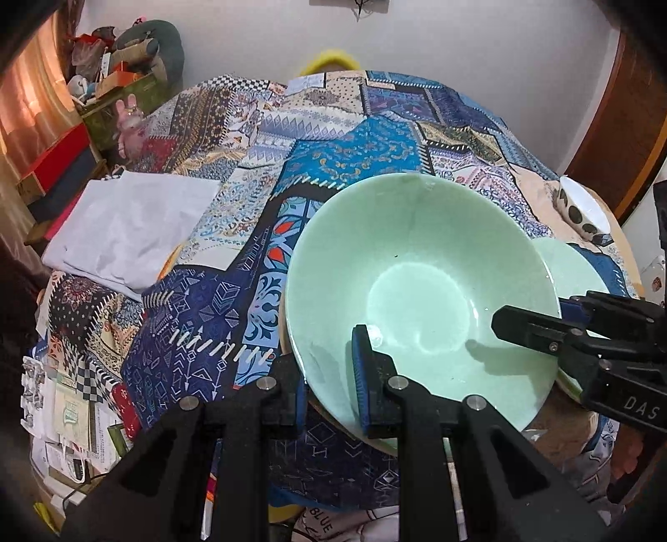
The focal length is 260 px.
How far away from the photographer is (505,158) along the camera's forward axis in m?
0.450

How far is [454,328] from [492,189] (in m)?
0.256

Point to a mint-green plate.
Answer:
(571, 267)

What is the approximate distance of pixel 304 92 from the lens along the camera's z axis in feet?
1.960

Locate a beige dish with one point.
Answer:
[375,442]

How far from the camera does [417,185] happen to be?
139 millimetres

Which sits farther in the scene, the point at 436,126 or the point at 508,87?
the point at 508,87

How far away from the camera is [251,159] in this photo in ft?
1.401

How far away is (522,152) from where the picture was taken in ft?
1.560

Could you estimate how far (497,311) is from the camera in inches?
4.44

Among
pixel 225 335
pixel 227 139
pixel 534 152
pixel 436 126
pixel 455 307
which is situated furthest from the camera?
pixel 534 152

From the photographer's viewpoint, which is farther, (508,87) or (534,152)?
(534,152)

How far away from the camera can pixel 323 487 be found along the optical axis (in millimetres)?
118

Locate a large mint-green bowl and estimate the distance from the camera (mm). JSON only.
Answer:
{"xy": [417, 292], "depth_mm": 147}

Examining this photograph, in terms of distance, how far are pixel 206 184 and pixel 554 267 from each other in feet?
1.848

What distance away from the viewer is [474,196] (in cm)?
13.7

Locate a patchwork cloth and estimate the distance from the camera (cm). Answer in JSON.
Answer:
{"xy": [354, 154], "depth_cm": 32.7}

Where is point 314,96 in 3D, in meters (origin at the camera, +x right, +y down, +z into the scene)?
(-0.053, -0.464, 0.576)

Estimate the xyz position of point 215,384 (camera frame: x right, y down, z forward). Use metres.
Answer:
(-0.080, 0.078, 0.148)

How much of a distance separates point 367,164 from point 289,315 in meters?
0.286

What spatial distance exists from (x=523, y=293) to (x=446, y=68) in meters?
1.625
